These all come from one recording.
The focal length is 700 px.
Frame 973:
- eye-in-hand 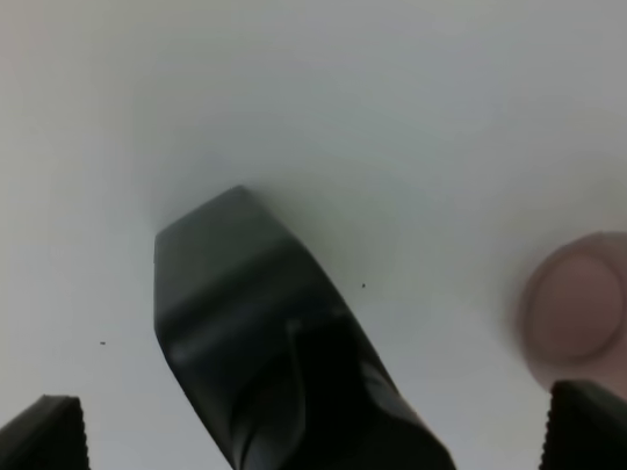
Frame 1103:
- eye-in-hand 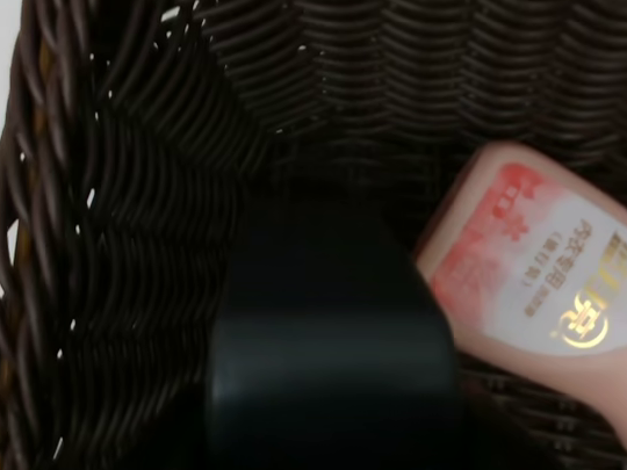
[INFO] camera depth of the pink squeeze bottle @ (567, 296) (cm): 18
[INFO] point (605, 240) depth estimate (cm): 18
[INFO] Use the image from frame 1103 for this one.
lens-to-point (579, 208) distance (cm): 18
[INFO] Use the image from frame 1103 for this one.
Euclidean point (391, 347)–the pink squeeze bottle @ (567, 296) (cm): 11
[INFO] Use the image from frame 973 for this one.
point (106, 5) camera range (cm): 20
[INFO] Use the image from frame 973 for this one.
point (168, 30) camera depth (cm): 21
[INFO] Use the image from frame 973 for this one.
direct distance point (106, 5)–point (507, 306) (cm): 17
